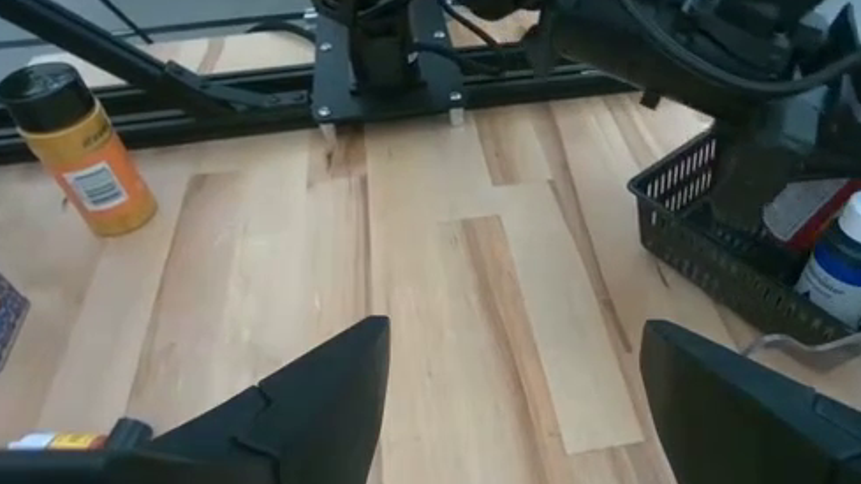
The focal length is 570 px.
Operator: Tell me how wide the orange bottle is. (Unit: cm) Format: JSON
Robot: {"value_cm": 4.6}
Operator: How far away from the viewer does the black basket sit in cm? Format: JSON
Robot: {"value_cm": 30.8}
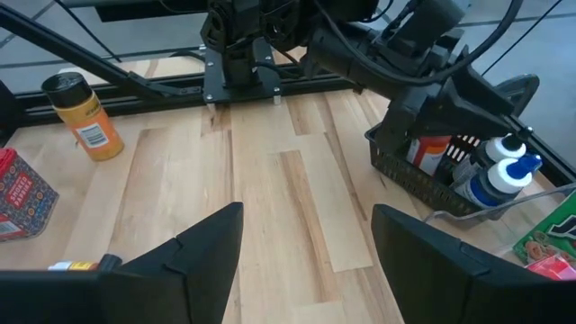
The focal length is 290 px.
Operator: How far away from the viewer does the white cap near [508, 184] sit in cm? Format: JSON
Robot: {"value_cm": 25.6}
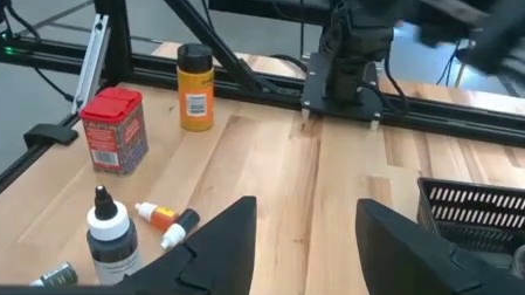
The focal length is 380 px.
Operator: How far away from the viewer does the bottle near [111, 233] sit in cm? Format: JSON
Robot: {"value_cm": 27.1}
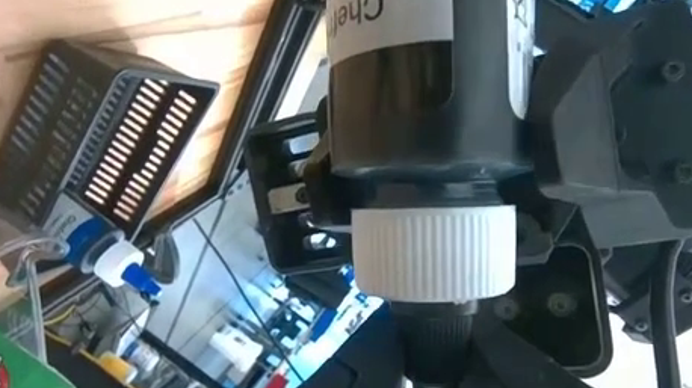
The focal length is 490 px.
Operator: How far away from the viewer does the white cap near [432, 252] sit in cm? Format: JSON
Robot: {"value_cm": 8.5}
